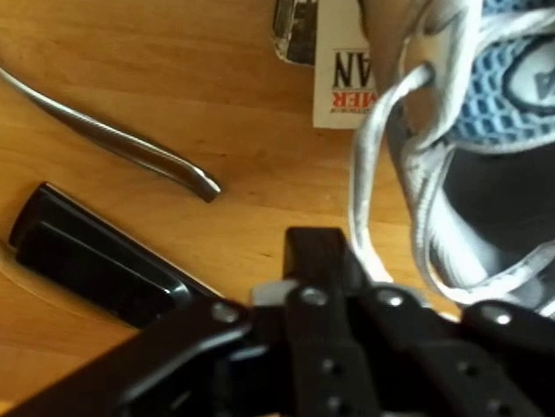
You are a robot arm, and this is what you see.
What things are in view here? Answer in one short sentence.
A laced sneaker, a shiny black object, a metal utensil handle, a printed card and part of a dark object lie on a wooden surface, with the black gripper in front.
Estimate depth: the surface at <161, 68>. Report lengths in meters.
0.318 m.
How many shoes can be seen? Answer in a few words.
Just one shoe.
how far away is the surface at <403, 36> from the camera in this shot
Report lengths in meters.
0.155 m.
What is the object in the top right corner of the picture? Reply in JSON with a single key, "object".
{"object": "shoe"}
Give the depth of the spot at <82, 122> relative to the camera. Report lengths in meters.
0.332 m.
